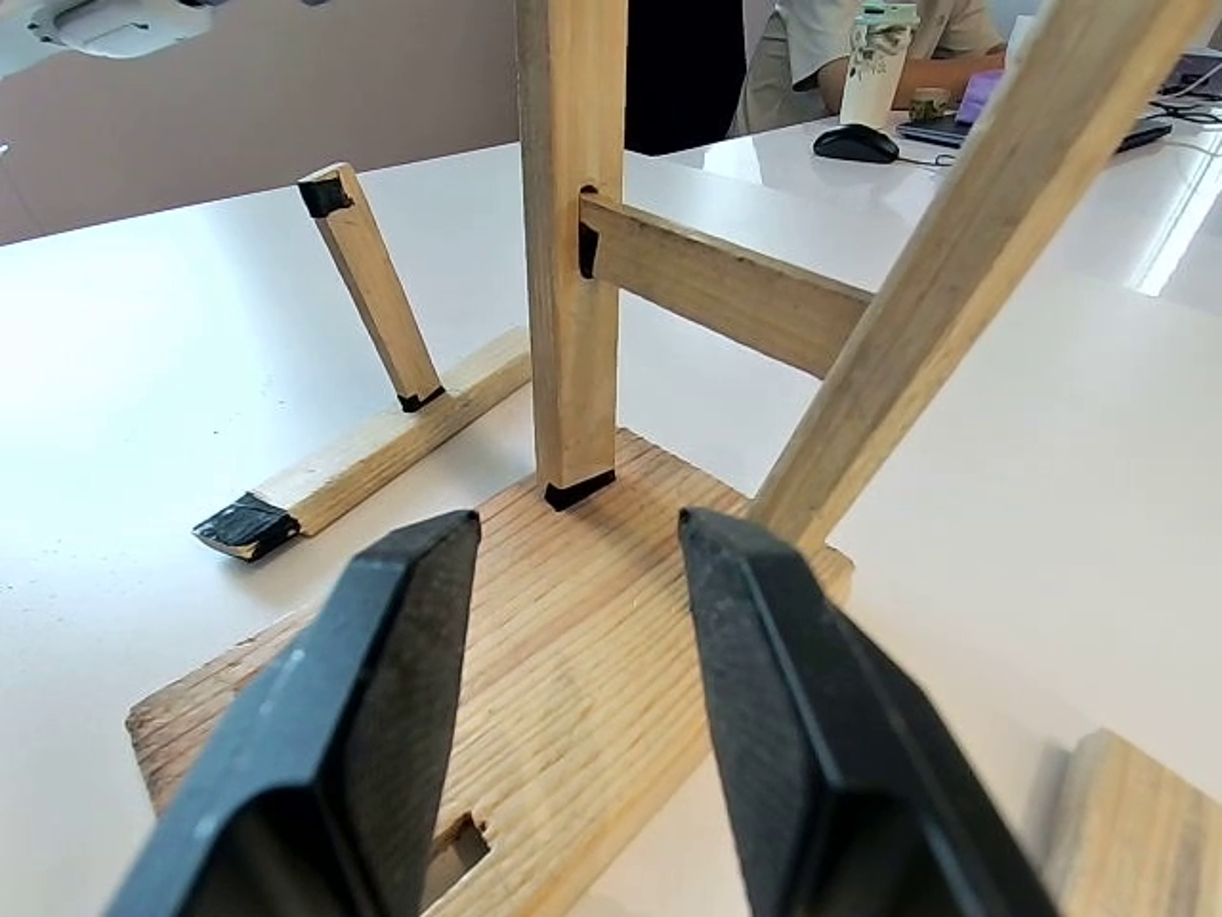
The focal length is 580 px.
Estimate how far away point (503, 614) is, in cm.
20.5
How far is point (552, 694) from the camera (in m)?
0.180
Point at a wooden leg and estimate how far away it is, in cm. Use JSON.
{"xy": [1062, 113], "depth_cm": 9.6}
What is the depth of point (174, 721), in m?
0.180
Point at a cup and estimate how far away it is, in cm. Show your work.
Location: (881, 39)
Edges: (850, 57), (902, 69)
Size in the image = sqrt((902 - 850)**2 + (69 - 57)**2) = 53 px
True size ~ 7.3 cm
Distance = focal length * true size / size in the image = 580 * 7.3 / 53 = 79.9 cm
